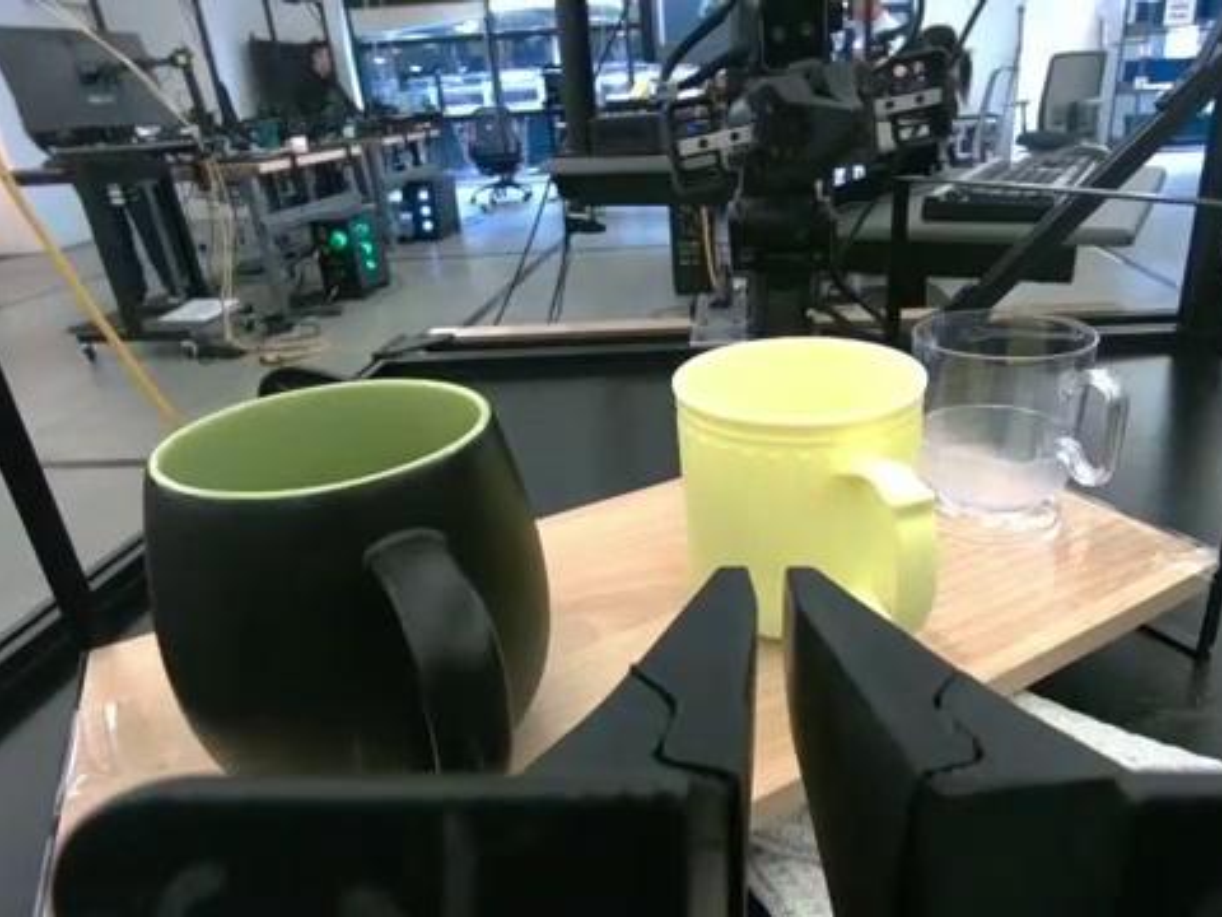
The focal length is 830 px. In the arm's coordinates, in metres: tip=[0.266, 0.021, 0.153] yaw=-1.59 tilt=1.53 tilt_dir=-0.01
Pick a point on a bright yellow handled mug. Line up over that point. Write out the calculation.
Bright yellow handled mug: at (808, 495)
Spot straight below the gripper: below the image
Offset right in the image ≈ 0.023 m
Offset up in the image ≈ 0.146 m
Image right, in the arm's axes = (cos(yaw), sin(yaw)) = (cos(-1.59), sin(-1.59)) = (-0.019, -1.000)
Image up, in the arm's axes = (-sin(yaw), cos(yaw)) = (1.000, -0.019)
Move = offset right * image right + offset up * image up = 0.023 * (-0.019, -1.000) + 0.146 * (1.000, -0.019) = (0.146, -0.026) m
Target = tip + move = (0.266, 0.021) + (0.146, -0.026) = (0.412, -0.005) m
Distance to move = sqrt(0.146^2 + (-0.026)^2) = 0.148 m
Lined up before moving (within 0.02 m)? 0.148 >= 0.02, so no
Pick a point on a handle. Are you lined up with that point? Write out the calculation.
Handle: at (446, 625)
Spot straight below the gripper: below the image
Offset right in the image ≈ -0.065 m
Offset up in the image ≈ 0.054 m
Image right, in the arm's axes = (cos(yaw), sin(yaw)) = (cos(-1.59), sin(-1.59)) = (-0.019, -1.000)
Image up, in the arm's axes = (-sin(yaw), cos(yaw)) = (1.000, -0.019)
Move = offset right * image right + offset up * image up = -0.065 * (-0.019, -1.000) + 0.054 * (1.000, -0.019) = (0.055, 0.064) m
Target = tip + move = (0.266, 0.021) + (0.055, 0.064) = (0.321, 0.085) m
Distance to move = sqrt(0.055^2 + 0.064^2) = 0.084 m
Lined up (within 0.02 m)? 0.084 >= 0.02, so no
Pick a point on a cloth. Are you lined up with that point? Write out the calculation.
Cloth: at (785, 867)
Spot straight below the gripper: below the image
Offset right in the image ≈ 0.008 m
Offset up in the image ≈ 0.090 m
Image right, in the arm's axes = (cos(yaw), sin(yaw)) = (cos(-1.59), sin(-1.59)) = (-0.019, -1.000)
Image up, in the arm's axes = (-sin(yaw), cos(yaw)) = (1.000, -0.019)
Move = offset right * image right + offset up * image up = 0.008 * (-0.019, -1.000) + 0.090 * (1.000, -0.019) = (0.090, -0.010) m
Target = tip + move = (0.266, 0.021) + (0.090, -0.010) = (0.356, 0.011) m
Distance to move = sqrt(0.090^2 + (-0.010)^2) = 0.091 m
Lined up (within 0.02 m)? 0.091 >= 0.02, so no
